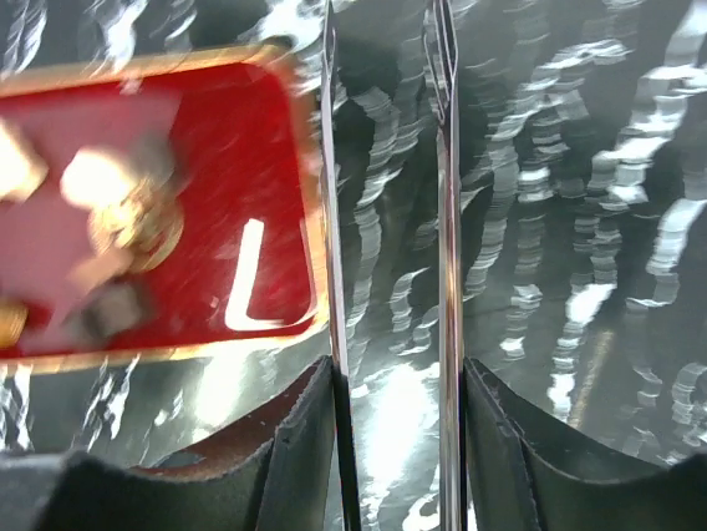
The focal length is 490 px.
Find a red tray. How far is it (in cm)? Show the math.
Pixel: (242, 277)
Opposite edges: (142, 61), (166, 357)
Span in the image = √((166 - 142)² + (357 - 61)²) = 297 px
Real span ≈ 17.7 cm
Depth = focal length × real span / span in the image = 490 × 17.7 / 297 = 29.2 cm
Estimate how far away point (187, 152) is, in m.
0.297
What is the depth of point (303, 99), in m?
0.289
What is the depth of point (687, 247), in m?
0.296
